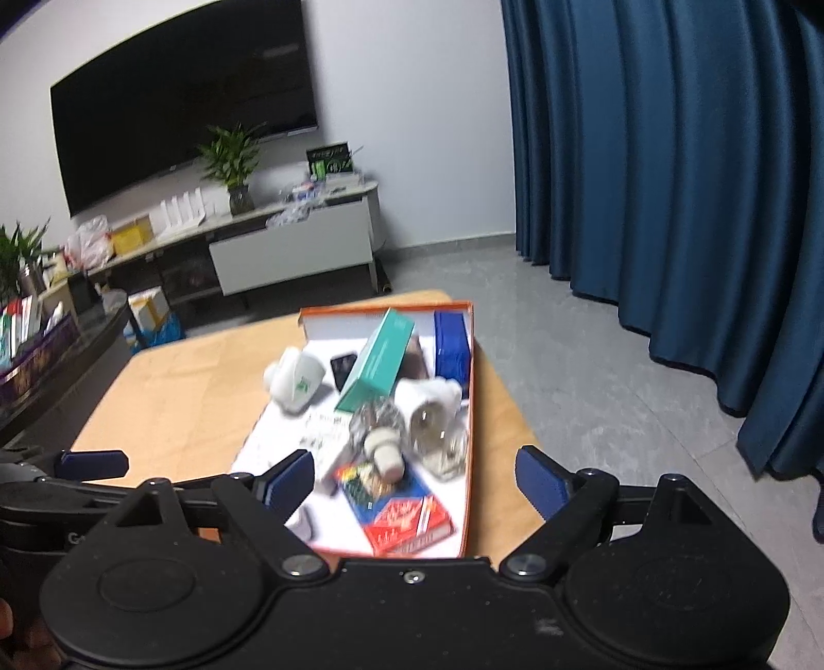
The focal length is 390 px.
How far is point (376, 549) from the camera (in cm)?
24.9
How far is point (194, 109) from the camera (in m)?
1.246
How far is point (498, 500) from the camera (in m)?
0.286
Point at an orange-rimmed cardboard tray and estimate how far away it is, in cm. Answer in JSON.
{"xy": [336, 331], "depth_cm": 50.7}
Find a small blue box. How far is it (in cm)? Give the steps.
Position in the image: (453, 359)
Edges: (435, 354), (470, 354)
Apparent size = 470 - 435 = 35 px
Real size ≈ 3.4 cm
Depth = focal length * real size / apparent size = 390 * 3.4 / 35 = 37.9 cm
